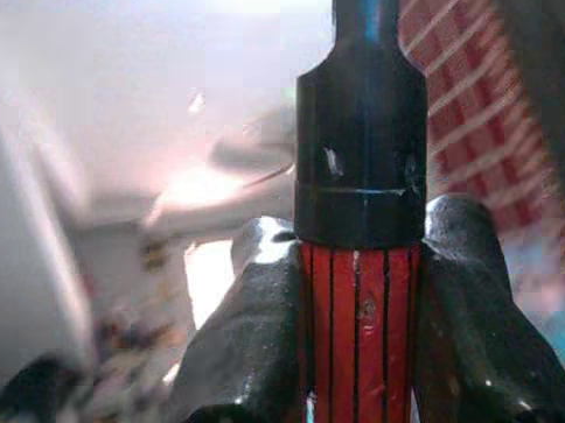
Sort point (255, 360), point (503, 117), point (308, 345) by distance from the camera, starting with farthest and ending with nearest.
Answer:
point (503, 117)
point (308, 345)
point (255, 360)

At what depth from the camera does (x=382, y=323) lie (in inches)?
3.01

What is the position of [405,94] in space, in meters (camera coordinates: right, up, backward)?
(0.019, 0.018, -0.073)

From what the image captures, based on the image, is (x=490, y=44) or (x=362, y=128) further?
(x=490, y=44)

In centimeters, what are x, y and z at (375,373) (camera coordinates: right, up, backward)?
(1.6, -2.7, -7.9)

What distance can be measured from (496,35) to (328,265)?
638 mm

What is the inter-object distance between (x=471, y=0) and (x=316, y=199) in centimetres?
64.7

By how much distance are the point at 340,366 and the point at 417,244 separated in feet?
0.081

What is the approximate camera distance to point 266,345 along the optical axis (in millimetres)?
61

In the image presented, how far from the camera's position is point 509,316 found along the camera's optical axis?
6.2 centimetres

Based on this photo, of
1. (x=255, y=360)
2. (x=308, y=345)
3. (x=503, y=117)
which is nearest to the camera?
(x=255, y=360)

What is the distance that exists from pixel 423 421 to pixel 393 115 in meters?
0.048

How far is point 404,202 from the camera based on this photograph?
0.244ft

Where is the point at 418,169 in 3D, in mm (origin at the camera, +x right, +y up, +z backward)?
(22, 7, -76)

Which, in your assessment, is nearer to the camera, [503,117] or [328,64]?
[328,64]

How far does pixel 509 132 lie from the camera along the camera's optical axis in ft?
1.961

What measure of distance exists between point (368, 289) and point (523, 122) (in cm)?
60.8

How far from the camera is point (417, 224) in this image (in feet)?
0.251

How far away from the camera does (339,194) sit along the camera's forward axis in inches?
2.94

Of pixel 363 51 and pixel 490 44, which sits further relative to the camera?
pixel 490 44

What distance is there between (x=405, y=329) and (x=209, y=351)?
0.109ft

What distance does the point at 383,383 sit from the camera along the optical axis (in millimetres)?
79

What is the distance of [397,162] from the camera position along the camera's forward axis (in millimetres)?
74
